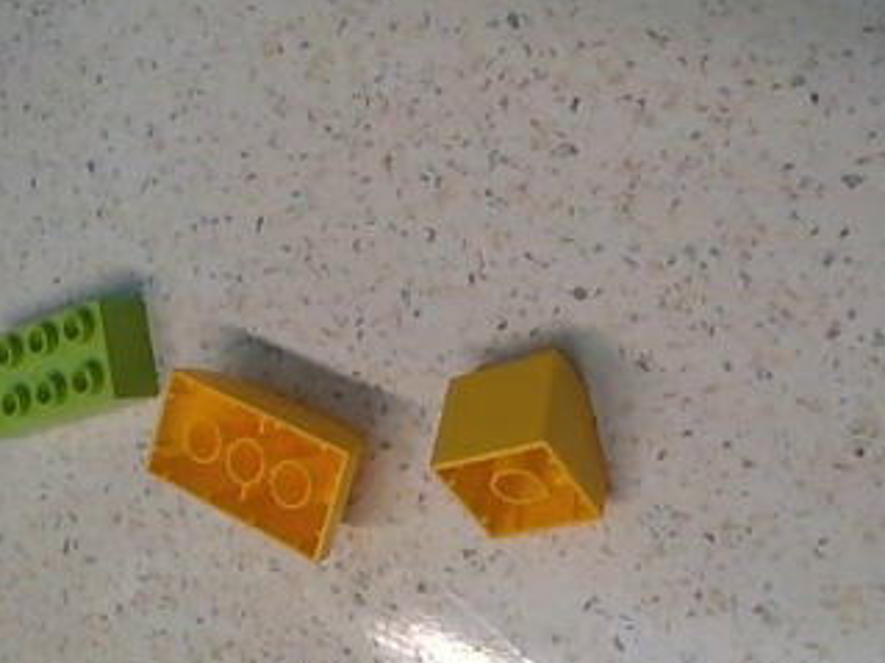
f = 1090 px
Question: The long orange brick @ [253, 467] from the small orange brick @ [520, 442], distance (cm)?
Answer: roughly 8.6 cm

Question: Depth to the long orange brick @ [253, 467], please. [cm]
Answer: About 29.4 cm.

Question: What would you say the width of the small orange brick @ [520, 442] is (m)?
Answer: It's about 0.042 m across.

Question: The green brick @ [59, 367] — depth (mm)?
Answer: I'd say 331 mm.

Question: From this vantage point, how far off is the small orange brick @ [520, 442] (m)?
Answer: I'd estimate 0.247 m.

